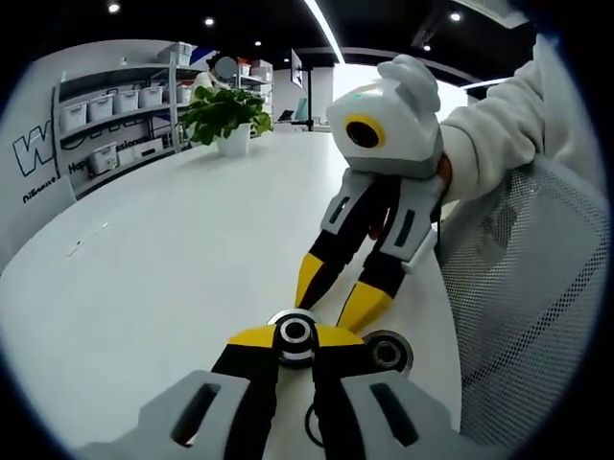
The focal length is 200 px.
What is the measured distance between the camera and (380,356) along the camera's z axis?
0.106 meters

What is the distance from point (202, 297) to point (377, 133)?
0.636ft

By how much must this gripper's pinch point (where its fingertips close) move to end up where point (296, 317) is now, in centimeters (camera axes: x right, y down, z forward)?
(-0.7, 0.1, 1.9)

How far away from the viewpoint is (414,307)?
0.157 m

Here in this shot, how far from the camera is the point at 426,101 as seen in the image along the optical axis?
0.092 metres

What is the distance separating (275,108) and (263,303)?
5.732 meters

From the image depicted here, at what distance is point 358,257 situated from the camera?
0.721 ft

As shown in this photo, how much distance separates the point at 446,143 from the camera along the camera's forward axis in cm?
14.7

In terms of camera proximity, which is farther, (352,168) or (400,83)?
(352,168)

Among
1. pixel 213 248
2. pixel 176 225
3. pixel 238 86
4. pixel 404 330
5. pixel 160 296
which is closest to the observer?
pixel 404 330

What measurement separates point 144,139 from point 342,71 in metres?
4.853

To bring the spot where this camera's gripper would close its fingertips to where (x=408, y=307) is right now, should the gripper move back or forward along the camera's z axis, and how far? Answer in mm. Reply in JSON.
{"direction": "forward", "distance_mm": 43}

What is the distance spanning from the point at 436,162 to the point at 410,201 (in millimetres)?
37

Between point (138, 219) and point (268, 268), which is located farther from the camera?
point (138, 219)

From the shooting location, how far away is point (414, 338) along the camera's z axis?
13.0cm

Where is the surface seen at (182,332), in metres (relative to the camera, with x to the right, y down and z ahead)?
(-0.099, 0.082, 0.132)

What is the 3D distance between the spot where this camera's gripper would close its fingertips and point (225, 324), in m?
0.073

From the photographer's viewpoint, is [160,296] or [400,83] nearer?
[400,83]

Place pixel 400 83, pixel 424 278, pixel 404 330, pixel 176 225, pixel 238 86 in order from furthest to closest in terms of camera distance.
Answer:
pixel 238 86 → pixel 176 225 → pixel 424 278 → pixel 404 330 → pixel 400 83

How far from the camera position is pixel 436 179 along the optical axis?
118mm

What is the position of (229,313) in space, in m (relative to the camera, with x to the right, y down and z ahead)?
(-0.061, 0.068, 0.154)

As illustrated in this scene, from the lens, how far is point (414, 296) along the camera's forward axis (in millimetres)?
167

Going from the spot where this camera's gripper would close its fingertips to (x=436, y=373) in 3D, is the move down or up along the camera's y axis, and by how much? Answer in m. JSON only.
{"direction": "down", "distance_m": 0.046}

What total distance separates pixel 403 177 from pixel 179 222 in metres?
0.312

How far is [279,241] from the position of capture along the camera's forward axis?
24.6 centimetres

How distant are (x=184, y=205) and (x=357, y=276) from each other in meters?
0.329

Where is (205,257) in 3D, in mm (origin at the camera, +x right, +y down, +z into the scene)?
(-112, 28, 215)
